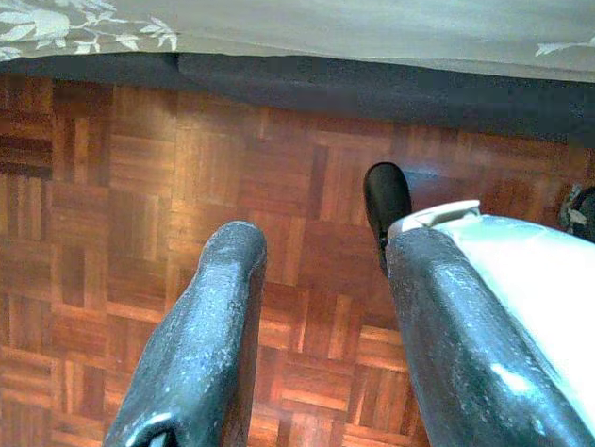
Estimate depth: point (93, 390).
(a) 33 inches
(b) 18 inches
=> a
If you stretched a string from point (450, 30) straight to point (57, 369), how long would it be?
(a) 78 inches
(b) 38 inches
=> b
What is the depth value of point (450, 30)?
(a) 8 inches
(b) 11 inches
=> b
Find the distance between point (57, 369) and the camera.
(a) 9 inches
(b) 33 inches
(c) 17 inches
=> b
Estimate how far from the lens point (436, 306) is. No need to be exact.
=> 3 inches
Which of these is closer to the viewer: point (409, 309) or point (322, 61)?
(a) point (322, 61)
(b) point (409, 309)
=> b
